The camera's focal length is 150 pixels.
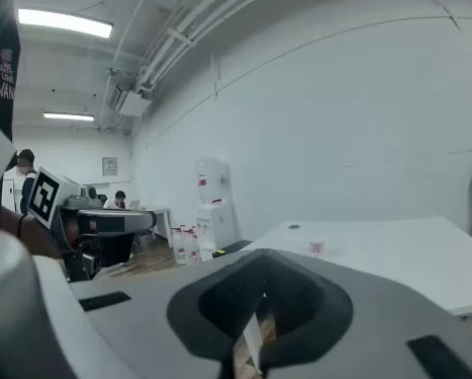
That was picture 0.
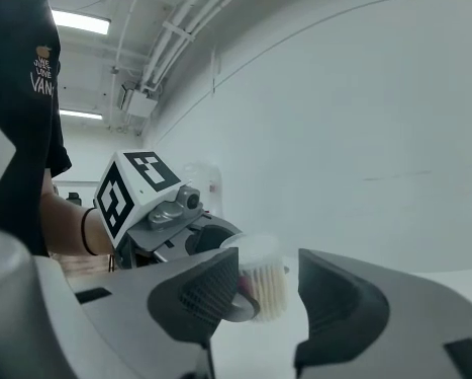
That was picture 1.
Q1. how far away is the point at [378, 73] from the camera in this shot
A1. About 1.3 ft from the camera.

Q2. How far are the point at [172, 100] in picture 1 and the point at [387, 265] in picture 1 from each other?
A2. Estimated: 10.7 ft.

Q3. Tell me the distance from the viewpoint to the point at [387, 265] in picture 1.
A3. Looks like 1.5 ft.

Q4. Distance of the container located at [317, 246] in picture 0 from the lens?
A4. Around 1.5 ft.

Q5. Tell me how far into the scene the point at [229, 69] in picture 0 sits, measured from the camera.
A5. Roughly 4.8 ft from the viewpoint.

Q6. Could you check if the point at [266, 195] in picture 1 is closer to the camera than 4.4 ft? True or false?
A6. true

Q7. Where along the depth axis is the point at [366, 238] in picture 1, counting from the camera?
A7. The point at [366, 238] in picture 1 sits about 1.7 ft away.

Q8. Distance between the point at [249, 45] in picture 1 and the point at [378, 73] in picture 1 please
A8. Somewhere around 3.8 ft.

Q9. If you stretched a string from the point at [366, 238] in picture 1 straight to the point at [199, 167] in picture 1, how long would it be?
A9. Around 4.1 ft.

